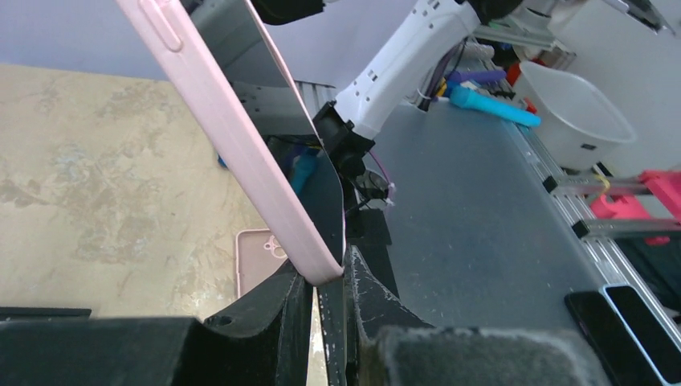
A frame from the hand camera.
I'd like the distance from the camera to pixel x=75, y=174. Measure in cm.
48.6 cm
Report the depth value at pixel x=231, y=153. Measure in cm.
9.0 cm
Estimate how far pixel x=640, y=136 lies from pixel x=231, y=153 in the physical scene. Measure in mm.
2680 mm
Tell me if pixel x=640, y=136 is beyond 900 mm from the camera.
Yes
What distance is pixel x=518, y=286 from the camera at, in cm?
53.9 cm
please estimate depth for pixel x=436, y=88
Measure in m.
0.776 m
